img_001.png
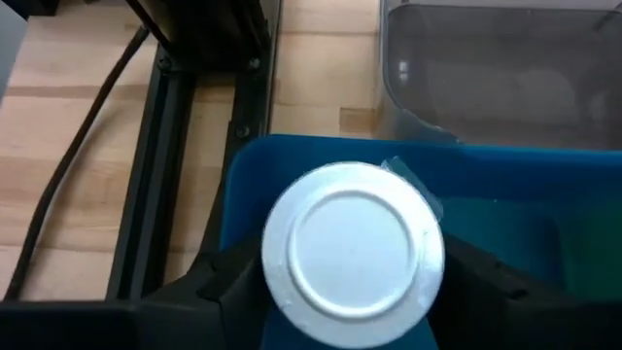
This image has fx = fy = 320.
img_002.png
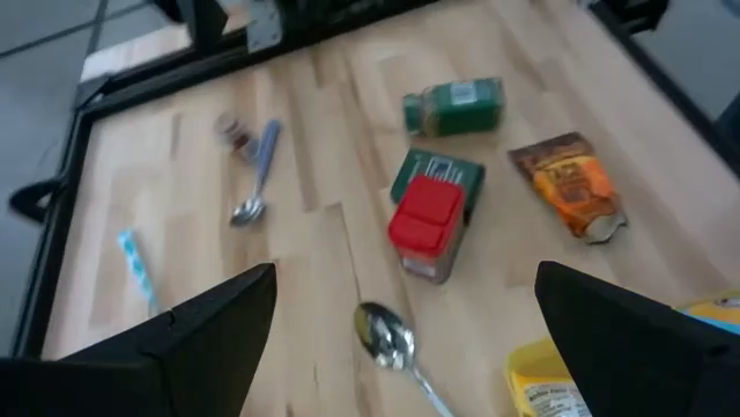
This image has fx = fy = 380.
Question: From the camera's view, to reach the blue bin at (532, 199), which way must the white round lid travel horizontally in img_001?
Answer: right

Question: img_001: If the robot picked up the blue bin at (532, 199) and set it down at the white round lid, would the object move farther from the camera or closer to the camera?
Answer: closer

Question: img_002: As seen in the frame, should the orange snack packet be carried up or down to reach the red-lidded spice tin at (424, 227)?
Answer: down

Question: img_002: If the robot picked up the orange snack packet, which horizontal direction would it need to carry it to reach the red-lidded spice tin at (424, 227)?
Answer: left

